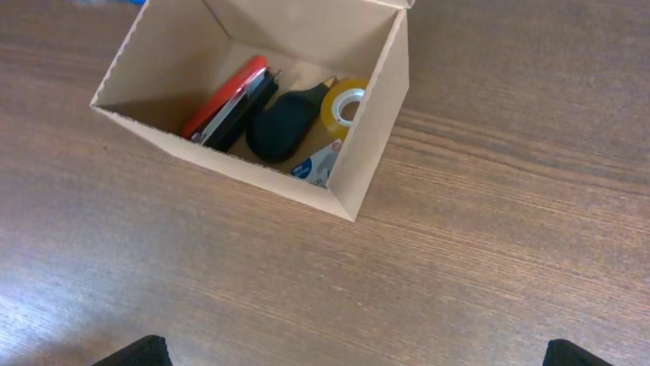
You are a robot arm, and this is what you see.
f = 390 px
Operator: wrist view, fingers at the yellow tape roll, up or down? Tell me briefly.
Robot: In the picture, up.
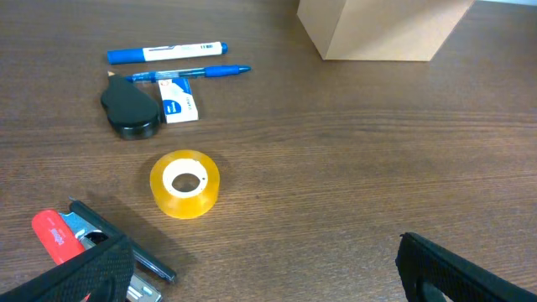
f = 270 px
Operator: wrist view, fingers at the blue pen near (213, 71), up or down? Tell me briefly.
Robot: In the picture, up.
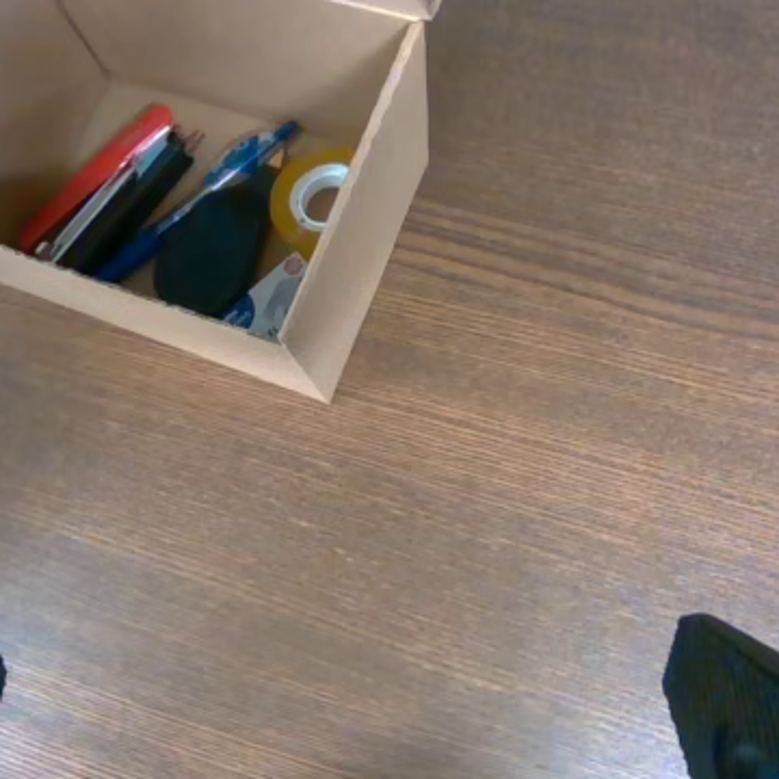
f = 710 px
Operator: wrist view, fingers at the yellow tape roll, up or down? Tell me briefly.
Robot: In the picture, up.
